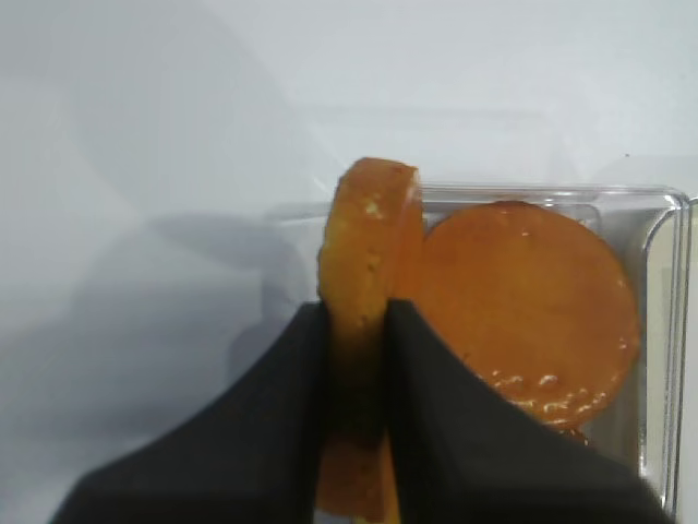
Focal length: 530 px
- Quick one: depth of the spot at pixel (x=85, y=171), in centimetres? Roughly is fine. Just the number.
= 24
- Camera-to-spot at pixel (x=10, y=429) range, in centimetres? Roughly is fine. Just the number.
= 24
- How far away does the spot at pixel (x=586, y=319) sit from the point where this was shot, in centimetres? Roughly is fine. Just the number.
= 22
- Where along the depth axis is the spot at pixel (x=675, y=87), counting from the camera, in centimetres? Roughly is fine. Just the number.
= 26
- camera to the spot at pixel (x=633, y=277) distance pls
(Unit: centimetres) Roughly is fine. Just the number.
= 26
